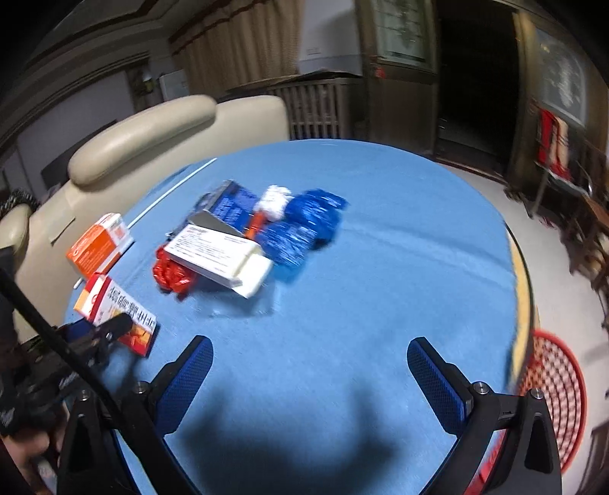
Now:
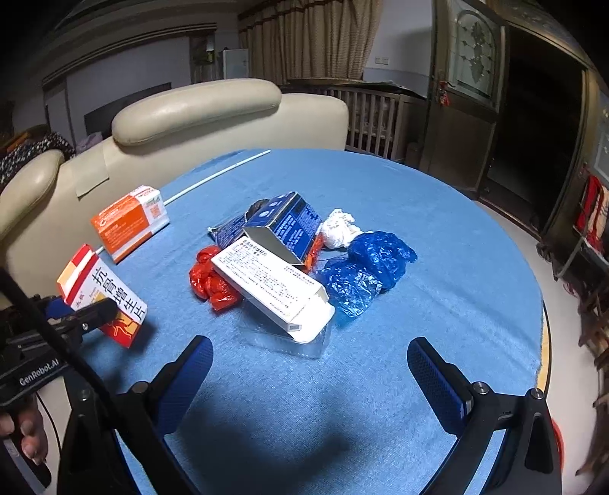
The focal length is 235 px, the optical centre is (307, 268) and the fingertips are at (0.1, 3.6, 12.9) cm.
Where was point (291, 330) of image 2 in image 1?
[234, 286]
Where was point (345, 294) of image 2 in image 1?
[280, 247]
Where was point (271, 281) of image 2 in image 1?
[213, 250]
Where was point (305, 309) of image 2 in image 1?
[244, 266]
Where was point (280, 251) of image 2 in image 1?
[220, 227]
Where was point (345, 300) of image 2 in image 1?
[281, 253]
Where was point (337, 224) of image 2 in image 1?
[273, 197]
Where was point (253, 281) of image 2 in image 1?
[198, 254]
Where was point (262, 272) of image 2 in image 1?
[204, 245]
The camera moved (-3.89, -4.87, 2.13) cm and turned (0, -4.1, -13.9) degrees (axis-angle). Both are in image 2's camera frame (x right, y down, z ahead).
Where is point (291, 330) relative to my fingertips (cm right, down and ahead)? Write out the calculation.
In image 1: (234, 286)
Lens distortion: small
Without the rotation = (234, 286) rotated by (0, 4.1, 13.9) degrees = (250, 270)
Disparity in y = 270 - 330 = -60 px
Pixels from centre = 270 - 268 = 2 px
Depth = (focal length * move down - pixels from centre * move ahead) / disparity = (235 * (-4.87) - 2 * 2.13) / (-60) = (-1144.45 - 4.26) / (-60) = -1148.71 / (-60) = 19.1 cm
Right of the camera = (x - centre x) * depth / focal length = (291 - 307) * 19.1 / 235 = -1.3 cm
Down from the camera = (y - centre y) * depth / focal length = (330 - 268) * 19.1 / 235 = 5.0 cm
Offset = (right, down, depth) - fingertips = (-1.3, 5.0, 19.1) - (0.1, 3.6, 12.9) = (-1.4, 1.4, 6.2) cm
Would the fingertips close on that exact spot? no
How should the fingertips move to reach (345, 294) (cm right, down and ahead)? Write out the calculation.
In image 1: (280, 247)
Lens distortion: small
Without the rotation = (280, 247) rotated by (0, 4.1, 13.9) degrees = (303, 243)
Disparity in y = 243 - 294 = -51 px
Pixels from centre = 243 - 268 = -25 px
Depth = (focal length * move down - pixels from centre * move ahead) / disparity = (235 * (-4.87) - (-25) * 2.13) / (-51) = (-1144.45 - (-53.25)) / (-51) = -1091.2 / (-51) = 21.4 cm
Right of the camera = (x - centre x) * depth / focal length = (345 - 307) * 21.4 / 235 = 3.5 cm
Down from the camera = (y - centre y) * depth / focal length = (294 - 268) * 21.4 / 235 = 2.4 cm
Offset = (right, down, depth) - fingertips = (3.5, 2.4, 21.4) - (0.1, 3.6, 12.9) = (3.4, -1.2, 8.5) cm
Would the fingertips close on that exact spot? no
